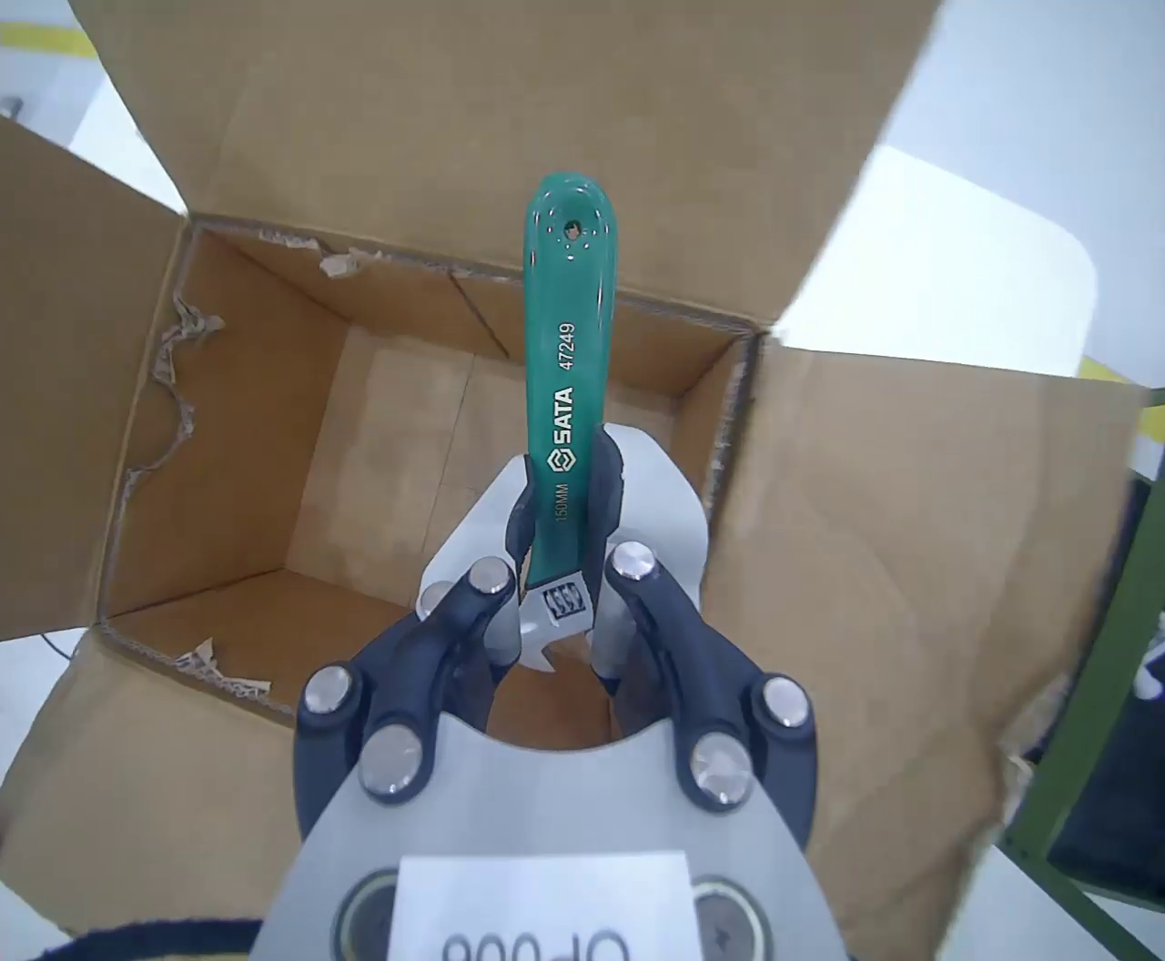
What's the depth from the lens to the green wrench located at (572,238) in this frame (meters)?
0.098 m
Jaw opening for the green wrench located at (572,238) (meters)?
0.021 m
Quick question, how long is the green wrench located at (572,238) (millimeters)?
105 mm
